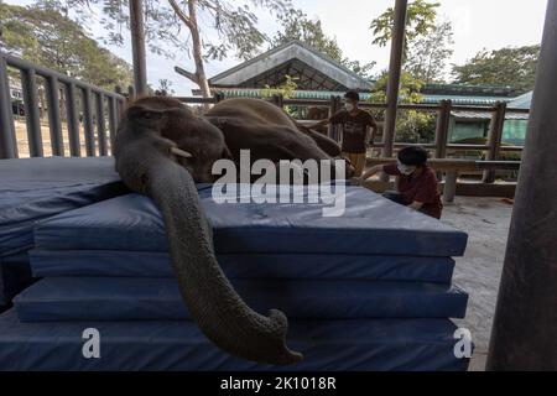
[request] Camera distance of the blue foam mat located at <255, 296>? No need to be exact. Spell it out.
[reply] One hundred ninety-nine centimetres.
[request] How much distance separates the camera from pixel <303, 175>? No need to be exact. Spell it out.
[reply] Two hundred seventy-one centimetres.
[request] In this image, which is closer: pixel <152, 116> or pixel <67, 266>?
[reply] Pixel <67, 266>.
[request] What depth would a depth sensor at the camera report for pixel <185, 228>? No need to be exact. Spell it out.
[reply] One hundred eighty-seven centimetres.
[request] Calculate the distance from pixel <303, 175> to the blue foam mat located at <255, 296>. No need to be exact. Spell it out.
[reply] Ninety-four centimetres.
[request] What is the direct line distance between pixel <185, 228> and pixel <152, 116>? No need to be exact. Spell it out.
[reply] Eighty centimetres.
